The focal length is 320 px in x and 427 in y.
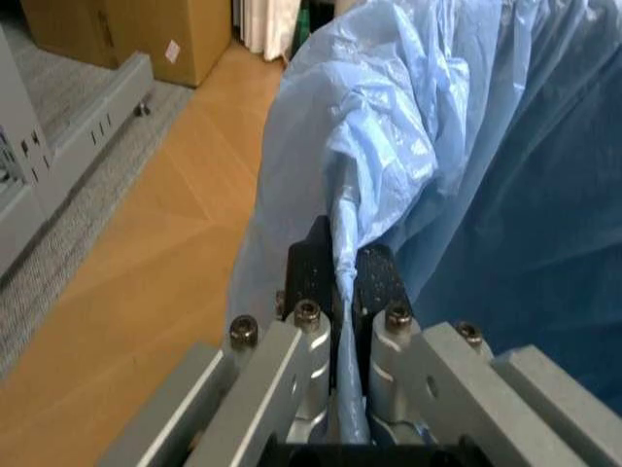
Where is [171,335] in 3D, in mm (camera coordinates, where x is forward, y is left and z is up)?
(522, 227, -124)

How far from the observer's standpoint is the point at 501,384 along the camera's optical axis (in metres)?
0.063

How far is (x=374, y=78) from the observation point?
4.62 inches

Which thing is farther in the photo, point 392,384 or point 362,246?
point 362,246

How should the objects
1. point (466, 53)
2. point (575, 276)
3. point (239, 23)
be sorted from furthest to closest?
point (239, 23), point (575, 276), point (466, 53)

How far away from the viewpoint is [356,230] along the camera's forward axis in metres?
0.105

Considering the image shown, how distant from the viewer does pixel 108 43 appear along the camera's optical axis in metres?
0.951

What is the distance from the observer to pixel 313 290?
0.320 feet

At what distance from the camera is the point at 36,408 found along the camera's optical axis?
43.5cm

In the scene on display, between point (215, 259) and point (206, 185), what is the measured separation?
0.181 m

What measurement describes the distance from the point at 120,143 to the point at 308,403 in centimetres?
87.0

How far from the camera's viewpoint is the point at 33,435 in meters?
0.416

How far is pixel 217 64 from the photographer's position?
1.115 metres

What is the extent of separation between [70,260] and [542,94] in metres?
0.704

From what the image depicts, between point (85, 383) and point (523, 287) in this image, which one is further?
point (85, 383)

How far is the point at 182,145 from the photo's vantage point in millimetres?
820

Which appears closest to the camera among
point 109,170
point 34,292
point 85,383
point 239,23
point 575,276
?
point 575,276

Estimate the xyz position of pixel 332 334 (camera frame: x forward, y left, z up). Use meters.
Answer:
(0.096, -0.007, -0.023)

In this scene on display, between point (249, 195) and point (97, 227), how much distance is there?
310 millimetres

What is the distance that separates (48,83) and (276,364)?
117.3 centimetres

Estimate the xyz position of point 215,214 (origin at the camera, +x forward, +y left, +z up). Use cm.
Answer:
(69.3, 20.5, 3.4)

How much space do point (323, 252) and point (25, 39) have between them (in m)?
1.393

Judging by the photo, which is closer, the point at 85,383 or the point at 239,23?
the point at 85,383
